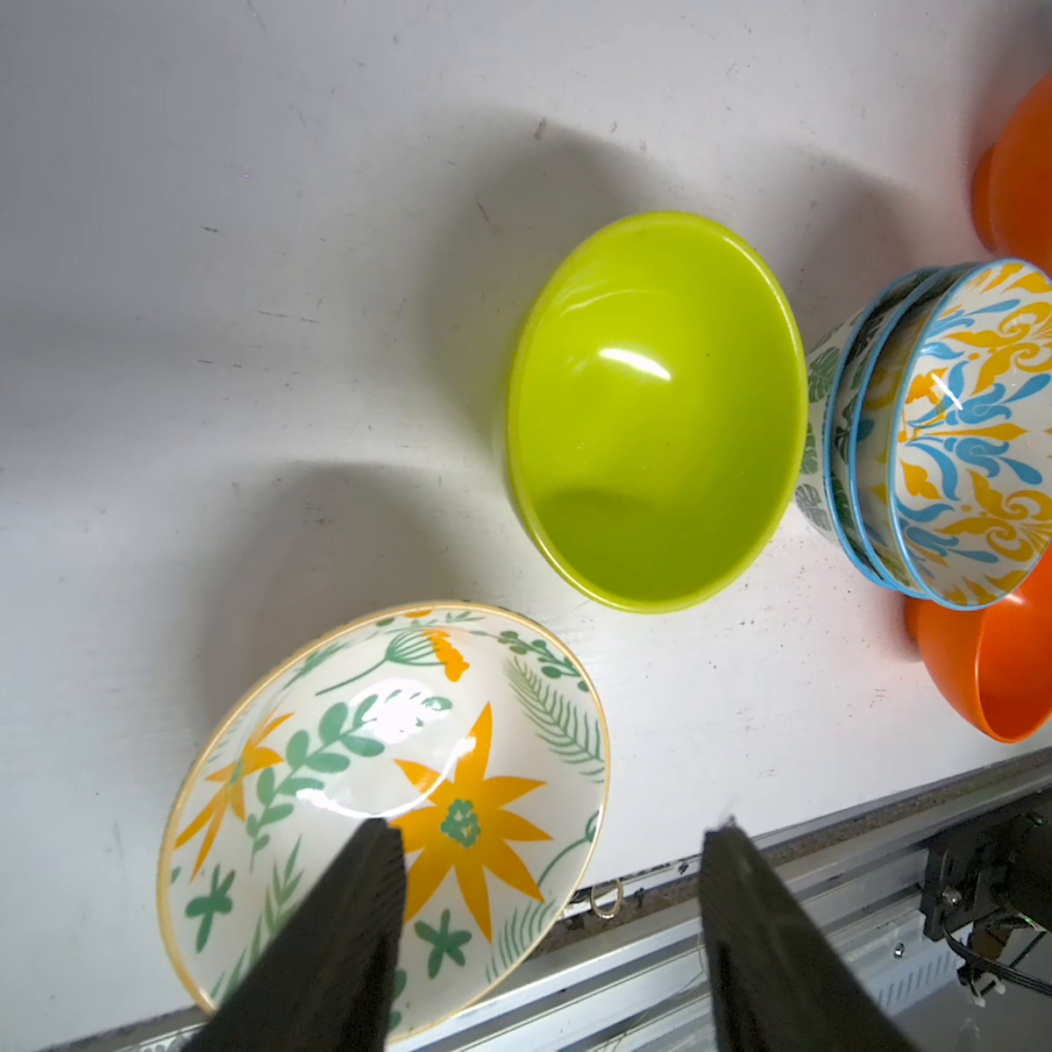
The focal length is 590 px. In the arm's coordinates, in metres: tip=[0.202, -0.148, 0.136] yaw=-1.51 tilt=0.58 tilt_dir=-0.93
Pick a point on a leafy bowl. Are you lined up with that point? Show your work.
Leafy bowl: pixel (366, 728)
Where the gripper would land: (396, 632)
Offset right in the image ≈ -0.009 m
Offset up in the image ≈ -0.033 m
Image right, in the arm's axes = (cos(yaw), sin(yaw)) = (cos(-1.51), sin(-1.51)) = (0.061, -0.998)
Image up, in the arm's axes = (-sin(yaw), cos(yaw)) = (0.998, 0.061)
Move = offset right × image right + offset up × image up = -0.009 × (0.061, -0.998) + (-0.033) × (0.998, 0.061) = (-0.033, 0.007) m
Target = tip + move = (0.202, -0.148) + (-0.033, 0.007) = (0.169, -0.141) m
Length of the move = √((-0.033)² + 0.007²) = 0.034 m
Lined up (within 0.02 m)? 0.034 ≥ 0.02, so no
